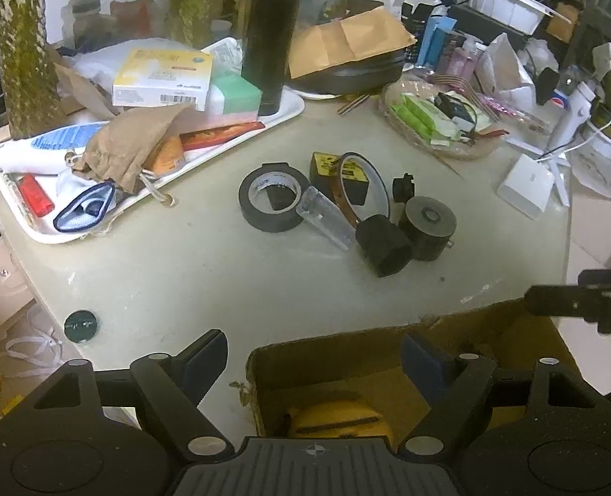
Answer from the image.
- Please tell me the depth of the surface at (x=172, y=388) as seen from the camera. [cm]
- approx. 8.0 centimeters
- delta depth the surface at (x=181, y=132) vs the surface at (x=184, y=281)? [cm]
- approx. 10.4 centimeters
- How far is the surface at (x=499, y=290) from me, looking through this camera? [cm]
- approx. 36.4 centimeters
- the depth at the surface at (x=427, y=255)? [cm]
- approx. 36.3 centimeters
